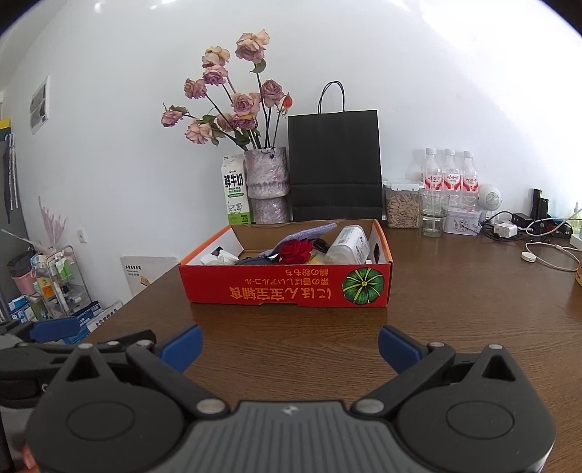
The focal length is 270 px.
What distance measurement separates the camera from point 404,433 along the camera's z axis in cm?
4.4

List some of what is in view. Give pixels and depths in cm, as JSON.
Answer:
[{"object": "white bottle", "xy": [347, 246], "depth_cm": 42.7}, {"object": "red cardboard box", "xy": [284, 287], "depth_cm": 39.4}, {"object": "purple cloth", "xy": [309, 233], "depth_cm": 41.9}]

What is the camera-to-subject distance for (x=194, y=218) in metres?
1.019

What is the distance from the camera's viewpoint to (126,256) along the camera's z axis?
1226mm

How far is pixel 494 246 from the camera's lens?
1.775 ft

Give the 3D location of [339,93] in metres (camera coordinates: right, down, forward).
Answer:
(0.145, -0.506, 0.691)

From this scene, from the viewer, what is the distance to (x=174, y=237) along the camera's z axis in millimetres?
1083

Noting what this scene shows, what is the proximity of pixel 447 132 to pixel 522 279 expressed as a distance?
50.1 centimetres

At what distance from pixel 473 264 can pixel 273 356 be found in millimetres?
442

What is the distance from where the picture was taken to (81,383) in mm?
51

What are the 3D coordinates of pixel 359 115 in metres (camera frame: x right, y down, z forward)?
(0.178, -0.384, 0.618)

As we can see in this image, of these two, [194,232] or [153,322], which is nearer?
[153,322]

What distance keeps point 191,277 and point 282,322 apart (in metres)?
0.165

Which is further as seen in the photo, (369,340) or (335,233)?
(335,233)

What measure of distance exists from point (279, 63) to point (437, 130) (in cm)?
53.7

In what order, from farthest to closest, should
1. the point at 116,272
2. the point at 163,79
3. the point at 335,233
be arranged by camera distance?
the point at 116,272
the point at 163,79
the point at 335,233

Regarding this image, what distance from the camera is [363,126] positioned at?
2.054ft

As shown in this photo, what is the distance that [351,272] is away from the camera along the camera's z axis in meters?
0.364
